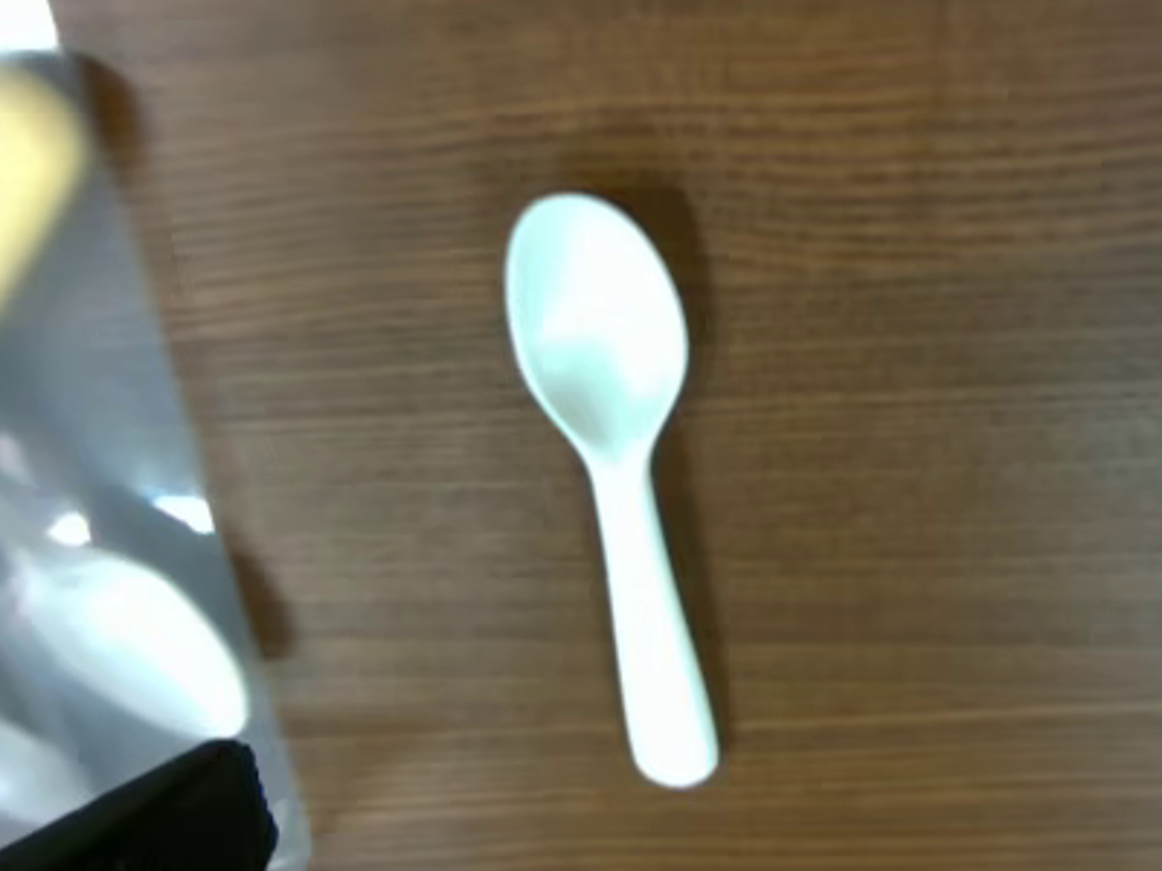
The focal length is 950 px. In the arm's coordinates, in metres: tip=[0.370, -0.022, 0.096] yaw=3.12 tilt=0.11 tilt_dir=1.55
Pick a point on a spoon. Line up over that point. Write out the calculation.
Spoon: pixel (596, 315)
Going straight down, the gripper lands at: (723, 342)
Error right in the picture ≈ -0.023 m
Error up in the picture ≈ 0.010 m
Picture right, in the arm's axes = (cos(yaw), sin(yaw)) = (cos(3.12), sin(3.12)) = (-1.000, 0.022)
Picture up, in the arm's axes = (-sin(yaw), cos(yaw)) = (-0.022, -1.000)
Move = error right × picture right + error up × picture up = -0.023 × (-1.000, 0.022) + 0.010 × (-0.022, -1.000) = (0.023, -0.011) m
Target = tip + move = (0.370, -0.022) + (0.023, -0.011) = (0.393, -0.033) m
Distance to move = √(0.023² + (-0.011)²) = 0.025 m
Already lined up (within 0.02 m)? 0.025 ≥ 0.02, so no
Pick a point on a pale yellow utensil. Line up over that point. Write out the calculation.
Pale yellow utensil: pixel (4, 155)
Going straight down, the gripper lands at: (723, 342)
Error right in the picture ≈ -0.123 m
Error up in the picture ≈ 0.039 m
Picture right, in the arm's axes = (cos(yaw), sin(yaw)) = (cos(3.12), sin(3.12)) = (-1.000, 0.022)
Picture up, in the arm's axes = (-sin(yaw), cos(yaw)) = (-0.022, -1.000)
Move = error right × picture right + error up × picture up = -0.123 × (-1.000, 0.022) + 0.039 × (-0.022, -1.000) = (0.122, -0.042) m
Target = tip + move = (0.370, -0.022) + (0.122, -0.042) = (0.492, -0.064) m
Distance to move = √(0.122² + (-0.042)²) = 0.129 m
Already lined up (within 0.02 m)? 0.129 ≥ 0.02, so no
